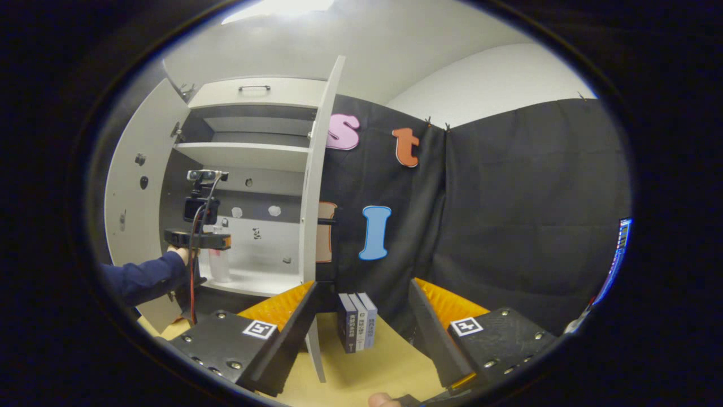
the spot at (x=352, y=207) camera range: 88.2 centimeters
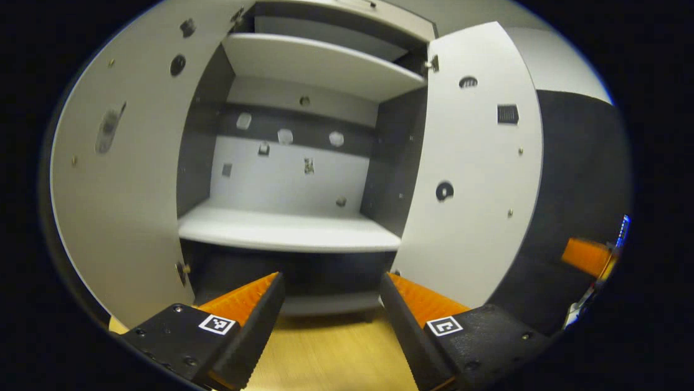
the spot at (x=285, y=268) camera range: 51.0 centimeters
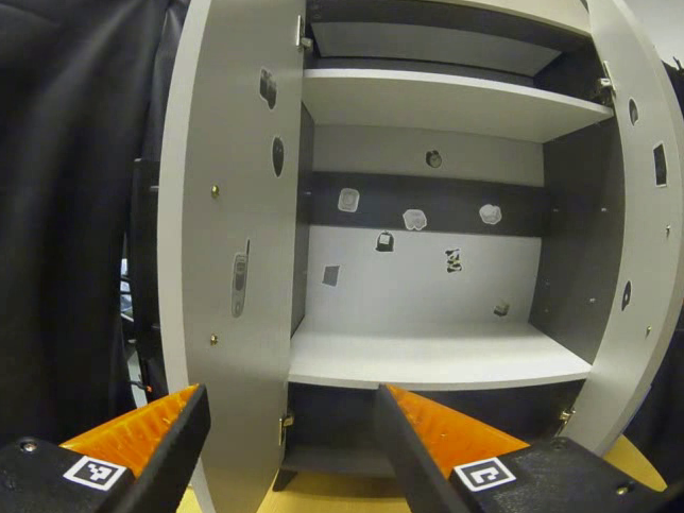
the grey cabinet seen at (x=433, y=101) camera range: 46.7 centimeters
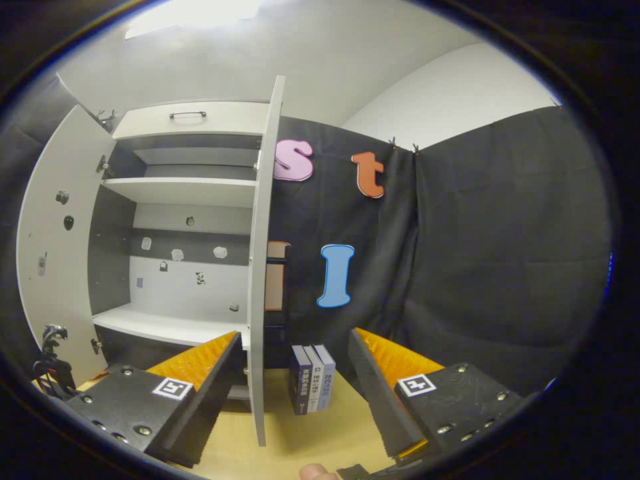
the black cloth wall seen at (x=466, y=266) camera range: 69.8 centimeters
